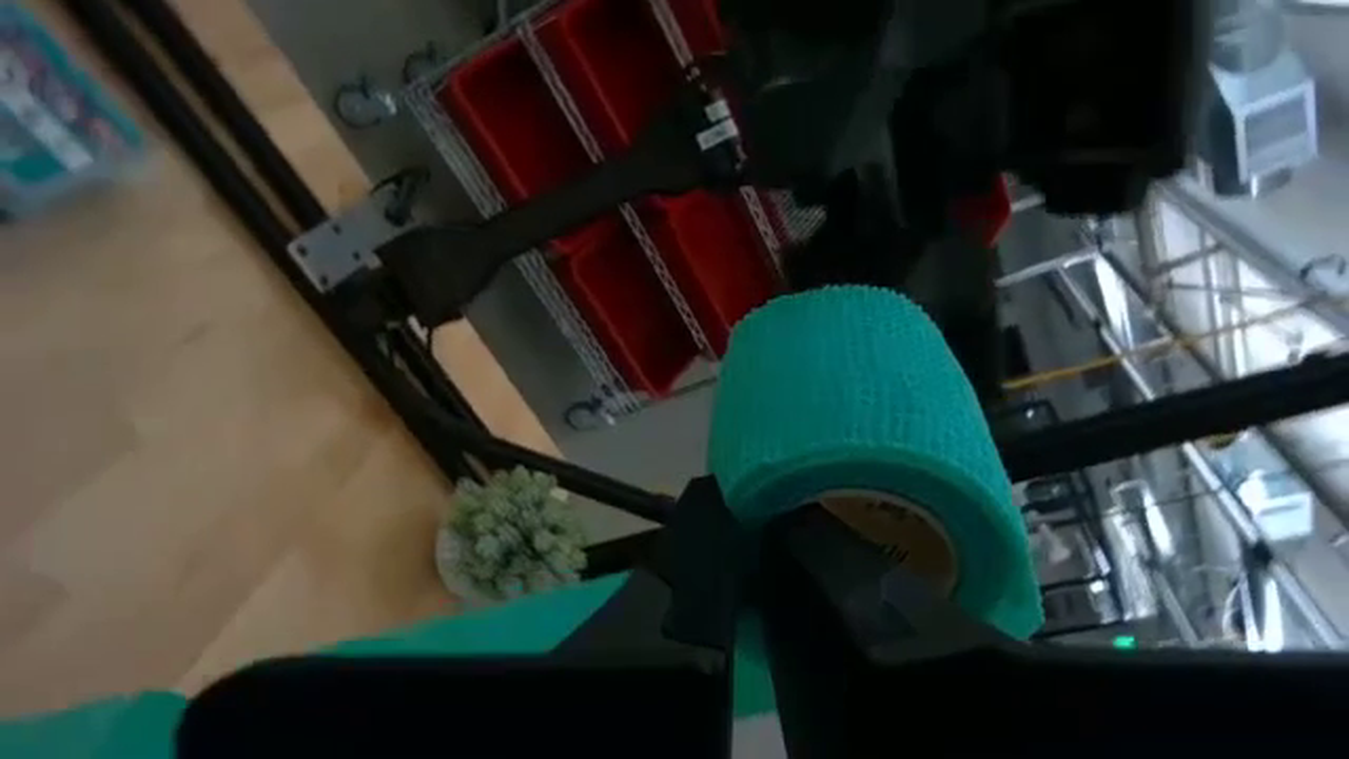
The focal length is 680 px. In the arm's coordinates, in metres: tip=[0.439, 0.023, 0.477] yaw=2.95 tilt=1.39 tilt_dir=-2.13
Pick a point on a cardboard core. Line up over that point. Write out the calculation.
Cardboard core: pixel (911, 534)
Going straight down, the gripper lands at: (741, 504)
Gap right in the picture ≈ 0.002 m
Gap up in the picture ≈ -0.012 m
Picture right, in the arm's axes = (cos(yaw), sin(yaw)) = (cos(2.95), sin(2.95)) = (-0.982, 0.190)
Picture up, in the arm's axes = (-sin(yaw), cos(yaw)) = (-0.190, -0.982)
Move = gap right × picture right + gap up × picture up = 0.002 × (-0.982, 0.190) + (-0.012) × (-0.190, -0.982) = (0.000, 0.012) m
Goal = tip + move = (0.439, 0.023) + (0.000, 0.012) = (0.439, 0.035) m
Distance to move = √(0.000² + 0.012²) = 0.012 m
Lined up before moving (within 0.02 m)? 0.012 < 0.02, so yes
